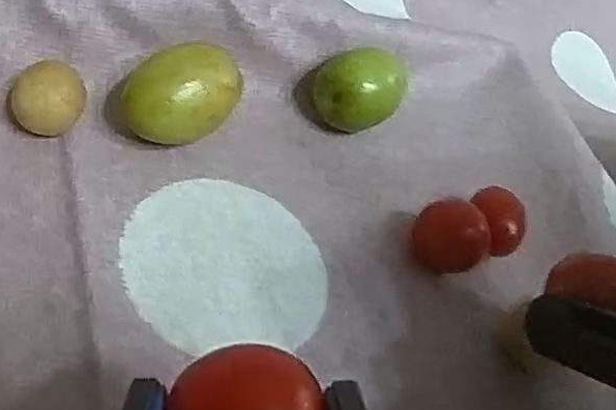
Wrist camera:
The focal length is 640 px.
Suppose the green fruit at column 356, row 84 stays put and the yellow-green fruit at column 178, row 97 is blown toward it. Would the yellow-green fruit at column 178, row 97 drift to the right in the photo?
=> Yes.
Which side edge of the image is the yellow-green fruit at column 178, row 97 not close to, right or left?
=> Right.
